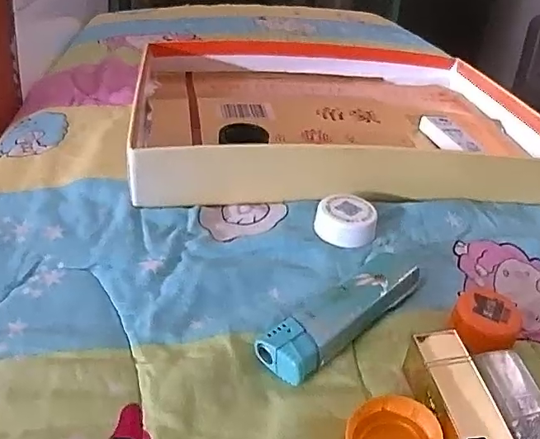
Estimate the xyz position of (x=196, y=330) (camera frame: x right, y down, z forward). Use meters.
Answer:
(-0.028, 0.041, 0.188)

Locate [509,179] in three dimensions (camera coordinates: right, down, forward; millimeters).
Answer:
(144, -29, 286)

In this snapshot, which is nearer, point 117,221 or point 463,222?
point 117,221

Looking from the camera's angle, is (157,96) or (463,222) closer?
(463,222)

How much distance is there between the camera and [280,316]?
19.7cm

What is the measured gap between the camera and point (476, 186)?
0.937ft

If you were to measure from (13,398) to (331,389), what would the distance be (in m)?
0.113

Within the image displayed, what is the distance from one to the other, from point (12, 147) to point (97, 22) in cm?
46.7

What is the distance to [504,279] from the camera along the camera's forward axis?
23.0cm

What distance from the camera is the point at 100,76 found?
0.446m

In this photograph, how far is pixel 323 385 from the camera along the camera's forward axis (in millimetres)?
171

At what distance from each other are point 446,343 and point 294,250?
88 millimetres

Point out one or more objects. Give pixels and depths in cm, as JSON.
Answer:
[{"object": "quilt-covered worktop", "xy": [49, 322], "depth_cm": 18.6}, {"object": "teal lighter-shaped case", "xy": [337, 322], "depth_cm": 18.4}, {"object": "white cap", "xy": [346, 219], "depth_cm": 24.0}, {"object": "open shallow box", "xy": [362, 178], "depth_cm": 27.0}]

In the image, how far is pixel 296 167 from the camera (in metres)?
0.259

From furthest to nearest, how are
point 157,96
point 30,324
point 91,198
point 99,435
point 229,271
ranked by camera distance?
1. point 157,96
2. point 91,198
3. point 229,271
4. point 30,324
5. point 99,435

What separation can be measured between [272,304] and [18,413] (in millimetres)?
107

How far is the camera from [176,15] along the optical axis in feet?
2.387

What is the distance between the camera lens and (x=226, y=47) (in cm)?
43.9
